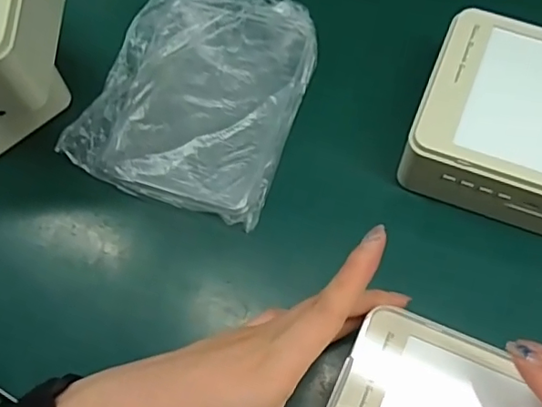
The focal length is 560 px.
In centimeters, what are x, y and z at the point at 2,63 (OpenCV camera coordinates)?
(-13.7, -7.0, 29.5)

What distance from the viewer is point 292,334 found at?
24.6cm

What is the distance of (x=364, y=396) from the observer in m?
0.27

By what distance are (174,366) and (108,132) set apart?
0.20m

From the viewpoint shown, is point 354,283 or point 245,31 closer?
point 354,283

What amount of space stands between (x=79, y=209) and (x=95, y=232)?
18 millimetres

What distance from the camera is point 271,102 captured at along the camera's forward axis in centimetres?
37.8

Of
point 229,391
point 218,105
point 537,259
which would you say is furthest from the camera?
point 218,105

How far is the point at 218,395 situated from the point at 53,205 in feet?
0.64

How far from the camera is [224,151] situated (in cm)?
36.7

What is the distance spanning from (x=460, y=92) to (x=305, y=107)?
0.10 metres

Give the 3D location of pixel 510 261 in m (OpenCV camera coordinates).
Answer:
(0.147, 0.037, 0.344)

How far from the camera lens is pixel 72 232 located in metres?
0.37

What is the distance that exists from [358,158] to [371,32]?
199mm

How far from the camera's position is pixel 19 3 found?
0.30 metres

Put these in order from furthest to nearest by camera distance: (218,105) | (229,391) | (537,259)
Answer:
(218,105), (537,259), (229,391)

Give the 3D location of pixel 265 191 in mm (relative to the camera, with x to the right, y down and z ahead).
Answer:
(-4, -6, 363)

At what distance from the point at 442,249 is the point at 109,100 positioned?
0.795 ft

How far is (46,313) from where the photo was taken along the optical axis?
352 millimetres

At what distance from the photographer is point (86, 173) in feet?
1.20

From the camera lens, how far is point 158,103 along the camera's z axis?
387mm

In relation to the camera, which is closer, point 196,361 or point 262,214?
point 196,361
